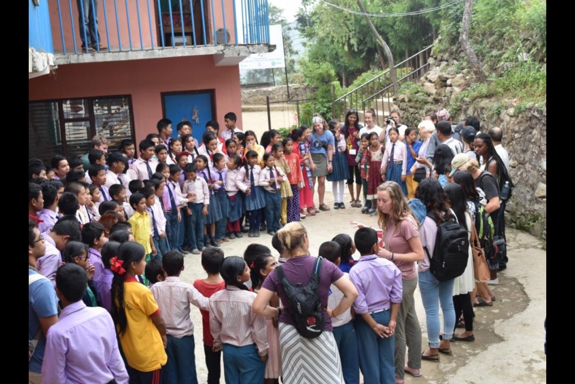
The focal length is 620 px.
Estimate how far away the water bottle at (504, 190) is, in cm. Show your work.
Edge pixels: (506, 181), (504, 200)
Actual size ≈ 22.2 cm
Size in pixels = √((506 - 504)² + (200 - 181)²) = 19 px
Distance from the camera = focal length × actual size / size in pixels = 620 × 22.2 / 19 = 724.4 cm
